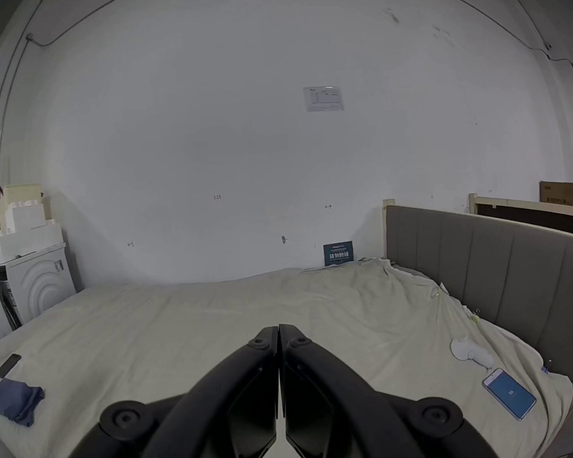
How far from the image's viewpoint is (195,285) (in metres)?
1.116

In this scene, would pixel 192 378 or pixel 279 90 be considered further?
pixel 279 90

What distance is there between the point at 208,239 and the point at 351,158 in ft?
3.136

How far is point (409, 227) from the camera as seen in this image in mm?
900

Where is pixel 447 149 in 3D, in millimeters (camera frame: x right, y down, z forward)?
(1152, -570, 1223)

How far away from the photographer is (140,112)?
106.4 cm

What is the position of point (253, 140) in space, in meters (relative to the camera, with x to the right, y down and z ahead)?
(-0.183, -0.496, 1.152)

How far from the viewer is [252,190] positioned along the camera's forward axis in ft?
3.912

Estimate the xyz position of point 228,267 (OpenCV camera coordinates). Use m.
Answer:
(-0.338, 0.225, 1.240)

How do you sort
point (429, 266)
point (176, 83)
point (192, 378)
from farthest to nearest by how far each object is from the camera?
point (176, 83), point (429, 266), point (192, 378)

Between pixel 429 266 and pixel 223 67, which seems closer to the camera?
pixel 429 266

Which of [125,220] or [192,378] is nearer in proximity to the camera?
[192,378]

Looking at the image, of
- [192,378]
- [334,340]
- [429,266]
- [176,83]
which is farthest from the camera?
[176,83]

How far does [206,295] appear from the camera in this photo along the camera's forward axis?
0.985 m

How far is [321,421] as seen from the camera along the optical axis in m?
0.059

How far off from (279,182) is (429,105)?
47.73 inches

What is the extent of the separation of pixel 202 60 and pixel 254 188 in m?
0.914

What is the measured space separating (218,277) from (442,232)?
3.827 ft

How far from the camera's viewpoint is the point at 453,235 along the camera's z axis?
1.986 feet

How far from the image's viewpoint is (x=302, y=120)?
45.28 inches

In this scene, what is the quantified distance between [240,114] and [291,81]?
14.32 inches

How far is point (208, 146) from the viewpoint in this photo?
3.739 feet

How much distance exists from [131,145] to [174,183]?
42.2cm
